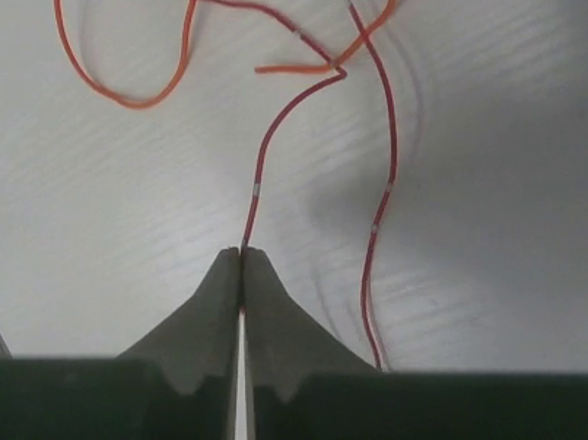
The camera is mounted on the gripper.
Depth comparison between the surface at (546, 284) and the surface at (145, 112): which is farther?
The surface at (145, 112).
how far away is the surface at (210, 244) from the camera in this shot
About 19.1cm.
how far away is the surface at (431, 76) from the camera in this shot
About 14.8cm.
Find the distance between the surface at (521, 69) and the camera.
About 14.0cm.
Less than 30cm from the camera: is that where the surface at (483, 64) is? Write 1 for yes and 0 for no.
1
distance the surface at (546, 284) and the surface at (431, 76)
About 6.2cm.
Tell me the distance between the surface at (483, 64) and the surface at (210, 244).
About 10.0cm.
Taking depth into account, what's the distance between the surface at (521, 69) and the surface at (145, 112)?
About 11.3cm.
